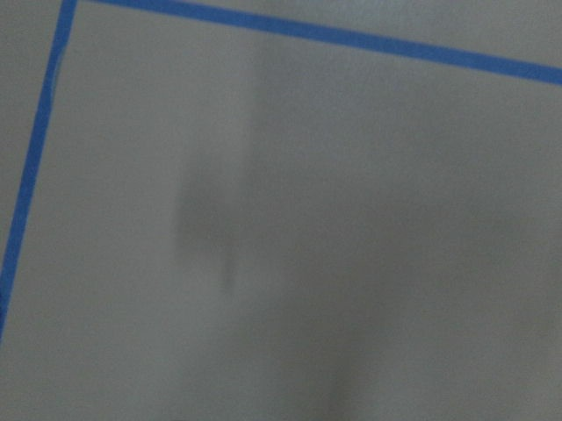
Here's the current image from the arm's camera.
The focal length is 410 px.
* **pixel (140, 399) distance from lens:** 25.1 cm
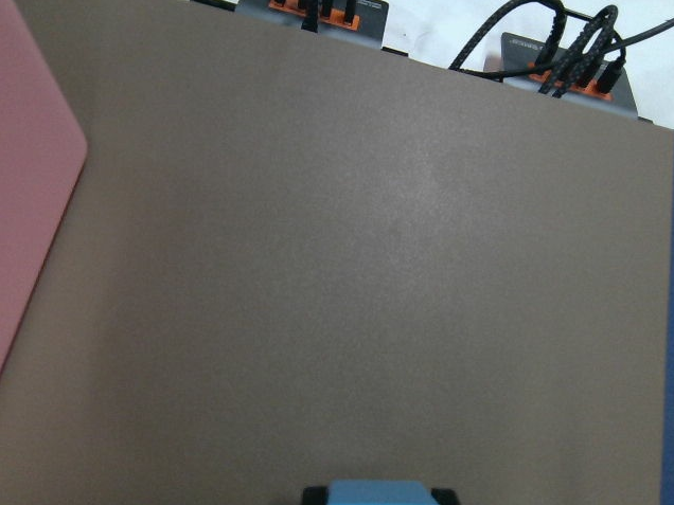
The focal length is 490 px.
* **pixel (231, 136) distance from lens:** 20.5 cm
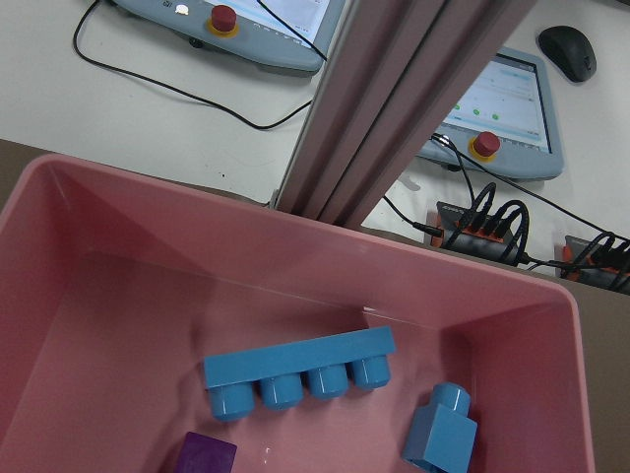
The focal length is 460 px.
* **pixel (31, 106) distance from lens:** 47.5 cm
